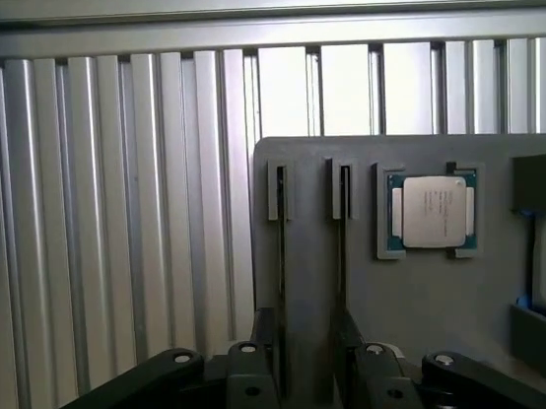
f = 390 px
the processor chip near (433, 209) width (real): 3.8 cm
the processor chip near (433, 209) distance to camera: 22.8 cm
